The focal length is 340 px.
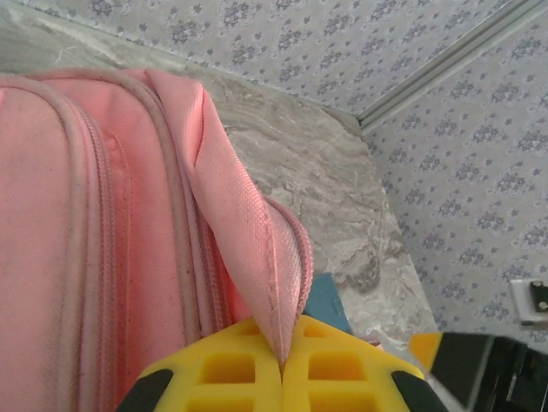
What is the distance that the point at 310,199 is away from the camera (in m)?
0.621

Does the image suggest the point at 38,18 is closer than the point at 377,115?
Yes

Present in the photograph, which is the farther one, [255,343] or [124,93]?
[124,93]

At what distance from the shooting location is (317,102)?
0.806m

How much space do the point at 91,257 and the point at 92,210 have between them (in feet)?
0.055

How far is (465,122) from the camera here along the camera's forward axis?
74.7cm

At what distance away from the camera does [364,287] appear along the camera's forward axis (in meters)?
0.613

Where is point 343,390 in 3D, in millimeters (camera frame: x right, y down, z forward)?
(12, 32, 58)

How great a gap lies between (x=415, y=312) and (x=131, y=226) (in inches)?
26.96

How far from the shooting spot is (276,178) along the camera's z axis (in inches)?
23.00

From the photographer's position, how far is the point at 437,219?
2.588ft

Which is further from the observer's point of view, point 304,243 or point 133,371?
point 133,371

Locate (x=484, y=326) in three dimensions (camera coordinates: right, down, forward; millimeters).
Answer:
(444, 253, 707)

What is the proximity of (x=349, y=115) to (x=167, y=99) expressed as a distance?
796mm

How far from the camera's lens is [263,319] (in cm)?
7.4

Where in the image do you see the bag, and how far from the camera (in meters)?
[99, 242], 0.118 meters

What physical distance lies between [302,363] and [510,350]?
267mm

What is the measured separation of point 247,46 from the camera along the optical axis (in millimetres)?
600
